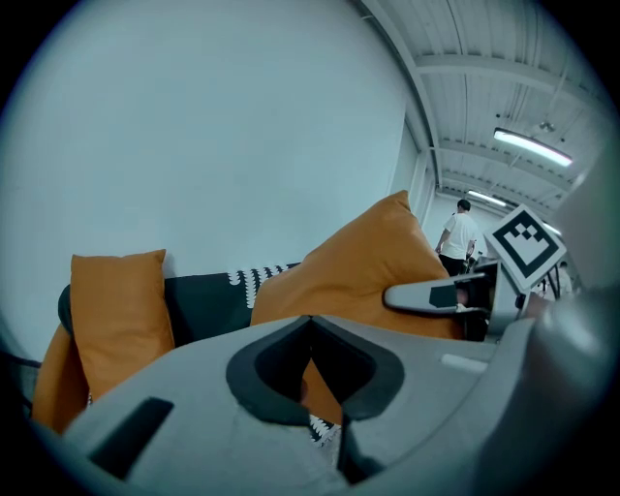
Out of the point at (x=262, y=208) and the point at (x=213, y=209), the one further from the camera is the point at (x=262, y=208).
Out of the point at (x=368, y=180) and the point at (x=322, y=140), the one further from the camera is the point at (x=368, y=180).
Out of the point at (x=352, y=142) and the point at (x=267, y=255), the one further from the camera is the point at (x=352, y=142).
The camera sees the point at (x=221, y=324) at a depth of 51.3 cm.
